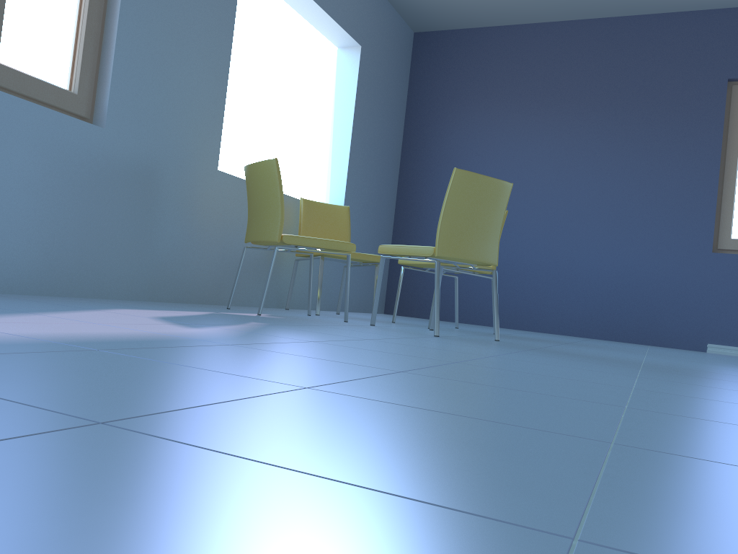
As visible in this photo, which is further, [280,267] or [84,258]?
[280,267]

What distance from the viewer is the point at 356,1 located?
4615 mm

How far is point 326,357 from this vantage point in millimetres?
1303

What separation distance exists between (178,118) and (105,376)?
2.52 meters

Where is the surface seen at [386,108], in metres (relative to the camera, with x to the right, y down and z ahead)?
(0.15, -1.38, 5.26)

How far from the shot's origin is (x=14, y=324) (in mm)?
1276

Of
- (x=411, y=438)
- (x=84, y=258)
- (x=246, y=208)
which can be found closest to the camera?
(x=411, y=438)

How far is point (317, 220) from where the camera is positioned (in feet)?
13.0

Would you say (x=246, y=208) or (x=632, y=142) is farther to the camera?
(x=632, y=142)

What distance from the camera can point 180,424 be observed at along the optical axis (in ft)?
1.87

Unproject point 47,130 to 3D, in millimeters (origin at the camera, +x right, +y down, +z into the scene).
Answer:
(-1223, -558, 2430)

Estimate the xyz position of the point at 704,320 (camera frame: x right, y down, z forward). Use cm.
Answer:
(239, 31, 456)

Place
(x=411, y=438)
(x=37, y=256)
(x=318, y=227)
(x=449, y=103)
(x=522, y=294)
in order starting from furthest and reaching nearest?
1. (x=449, y=103)
2. (x=522, y=294)
3. (x=318, y=227)
4. (x=37, y=256)
5. (x=411, y=438)

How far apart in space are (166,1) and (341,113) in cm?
198

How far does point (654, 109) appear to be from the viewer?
15.7 ft

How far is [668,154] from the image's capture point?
4.74 m

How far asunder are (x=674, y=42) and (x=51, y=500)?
5.39 meters

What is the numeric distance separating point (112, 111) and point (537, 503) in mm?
2697

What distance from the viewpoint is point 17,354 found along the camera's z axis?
0.88 metres

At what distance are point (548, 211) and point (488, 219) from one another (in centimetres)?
247

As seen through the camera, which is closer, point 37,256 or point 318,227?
point 37,256

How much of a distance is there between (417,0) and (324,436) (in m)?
5.05

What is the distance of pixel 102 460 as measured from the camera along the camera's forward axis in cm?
44
